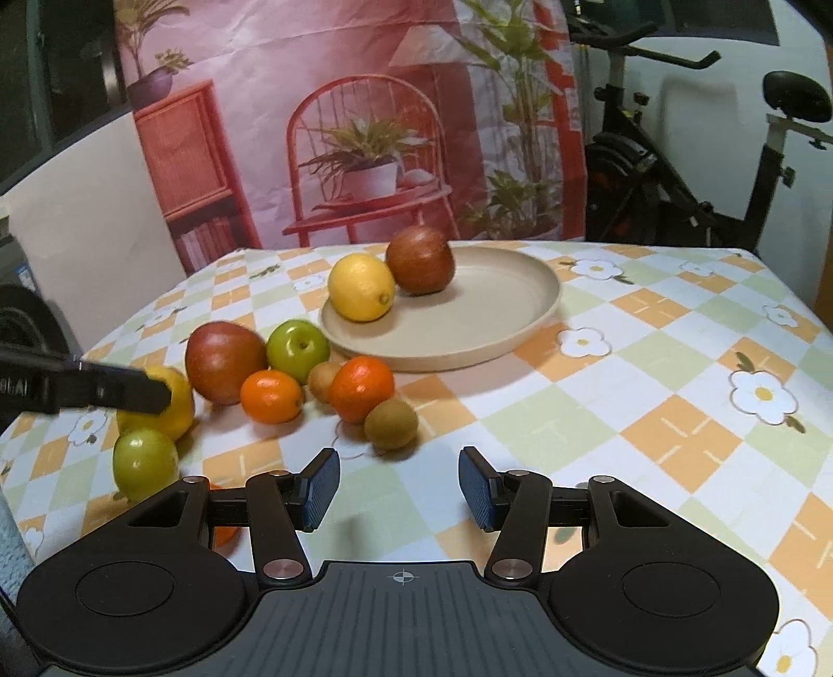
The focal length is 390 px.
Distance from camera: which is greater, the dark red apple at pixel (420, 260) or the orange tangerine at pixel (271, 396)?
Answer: I think the dark red apple.
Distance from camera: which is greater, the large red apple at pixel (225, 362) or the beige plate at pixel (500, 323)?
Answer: I think the beige plate.
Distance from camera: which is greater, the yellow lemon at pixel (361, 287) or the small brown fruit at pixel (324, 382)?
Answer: I think the yellow lemon.
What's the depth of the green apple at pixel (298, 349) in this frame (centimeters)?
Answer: It's about 25.5 cm away.
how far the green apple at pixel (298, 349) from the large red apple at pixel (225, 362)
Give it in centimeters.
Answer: Approximately 5.1 cm.
